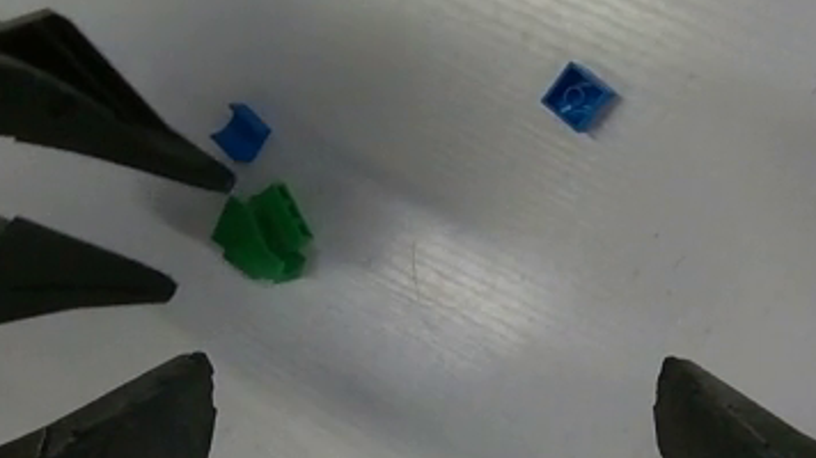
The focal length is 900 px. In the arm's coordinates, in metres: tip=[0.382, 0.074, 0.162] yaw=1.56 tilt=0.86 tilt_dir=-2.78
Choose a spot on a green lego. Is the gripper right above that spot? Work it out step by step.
Green lego: at (264, 232)
Where the gripper would land: (638, 283)
Gap right in the picture ≈ -0.135 m
Gap up in the picture ≈ 0.015 m
Picture right, in the arm's axes = (cos(yaw), sin(yaw)) = (cos(1.56), sin(1.56)) = (0.011, 1.000)
Picture up, in the arm's axes = (-sin(yaw), cos(yaw)) = (-1.000, 0.011)
Move = gap right · picture right + gap up · picture up = -0.135 · (0.011, 1.000) + 0.015 · (-1.000, 0.011) = (-0.016, -0.135) m
Goal = tip + move = (0.382, 0.074) + (-0.016, -0.135) = (0.366, -0.061) m
Length of the move = √((-0.016)² + (-0.135)²) = 0.136 m
Lined up (within 0.02 m)? 0.136 ≥ 0.02, so no
